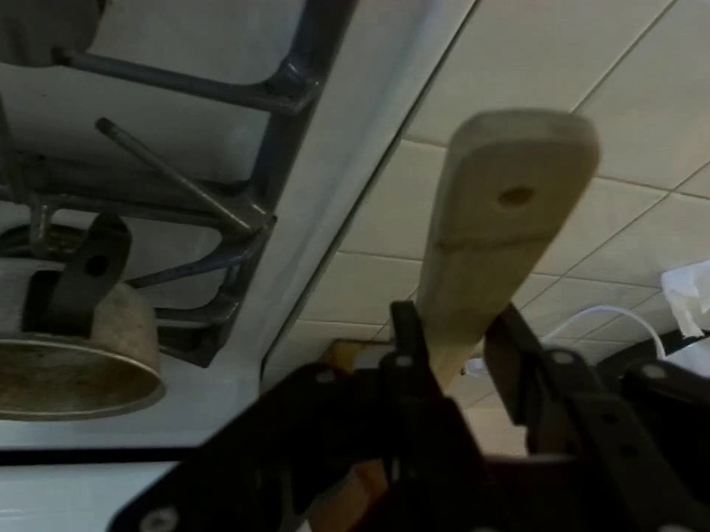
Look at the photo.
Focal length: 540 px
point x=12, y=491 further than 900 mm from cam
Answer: no
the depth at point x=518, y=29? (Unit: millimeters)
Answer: 234
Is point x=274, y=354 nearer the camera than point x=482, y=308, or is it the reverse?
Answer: point x=482, y=308
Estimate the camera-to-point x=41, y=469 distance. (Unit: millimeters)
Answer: 446
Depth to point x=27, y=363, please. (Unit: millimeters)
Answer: 405
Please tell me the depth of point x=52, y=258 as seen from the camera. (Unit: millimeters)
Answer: 327
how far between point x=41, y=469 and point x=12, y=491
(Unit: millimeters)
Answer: 25
